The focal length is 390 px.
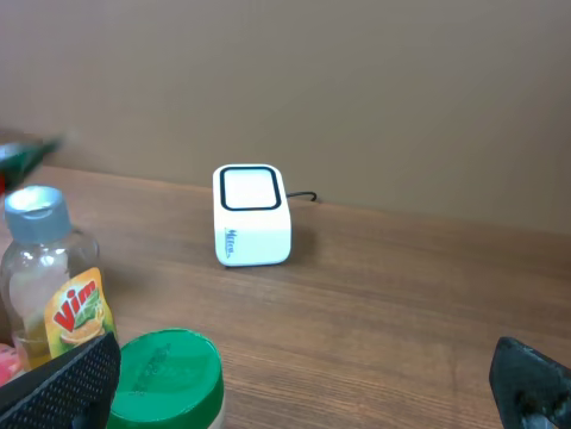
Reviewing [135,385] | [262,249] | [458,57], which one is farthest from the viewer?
[458,57]

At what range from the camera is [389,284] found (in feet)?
1.44

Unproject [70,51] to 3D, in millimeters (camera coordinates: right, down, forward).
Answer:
(-350, -265, 643)

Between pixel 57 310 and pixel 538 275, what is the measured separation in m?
0.51

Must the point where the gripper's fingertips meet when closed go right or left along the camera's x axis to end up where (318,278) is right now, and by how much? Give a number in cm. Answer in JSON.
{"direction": "right", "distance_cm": 3.4}

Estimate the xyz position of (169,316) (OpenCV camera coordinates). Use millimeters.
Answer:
(-113, 99, 382)

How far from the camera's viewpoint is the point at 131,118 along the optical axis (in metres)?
0.67

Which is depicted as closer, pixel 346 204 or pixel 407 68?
pixel 407 68

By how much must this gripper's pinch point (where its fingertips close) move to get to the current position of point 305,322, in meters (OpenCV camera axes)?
(0.015, 0.071, 0.285)

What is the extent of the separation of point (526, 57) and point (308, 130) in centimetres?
31.2

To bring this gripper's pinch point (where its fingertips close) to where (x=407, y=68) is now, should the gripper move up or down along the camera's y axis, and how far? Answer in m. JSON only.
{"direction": "up", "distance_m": 0.238}

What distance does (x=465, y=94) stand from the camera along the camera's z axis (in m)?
0.52

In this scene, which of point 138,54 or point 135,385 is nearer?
point 135,385

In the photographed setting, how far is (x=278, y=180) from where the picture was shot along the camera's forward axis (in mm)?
501

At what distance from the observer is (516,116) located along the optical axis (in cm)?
51.8

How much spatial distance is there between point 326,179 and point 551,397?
0.57m

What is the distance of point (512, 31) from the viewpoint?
0.48 metres

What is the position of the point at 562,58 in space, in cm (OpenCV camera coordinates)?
(35.9, -20.1, 47.7)

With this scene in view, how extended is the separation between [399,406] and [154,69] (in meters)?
0.58

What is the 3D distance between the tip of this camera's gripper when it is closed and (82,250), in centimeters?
20.7

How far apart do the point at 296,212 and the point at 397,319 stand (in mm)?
262

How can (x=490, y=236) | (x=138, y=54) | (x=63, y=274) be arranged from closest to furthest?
(x=63, y=274), (x=490, y=236), (x=138, y=54)

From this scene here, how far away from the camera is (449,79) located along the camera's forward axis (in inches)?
20.50

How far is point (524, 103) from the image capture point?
0.51 m

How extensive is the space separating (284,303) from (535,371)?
34.0 centimetres

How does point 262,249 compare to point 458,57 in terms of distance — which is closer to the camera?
point 262,249

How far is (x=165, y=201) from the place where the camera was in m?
0.62
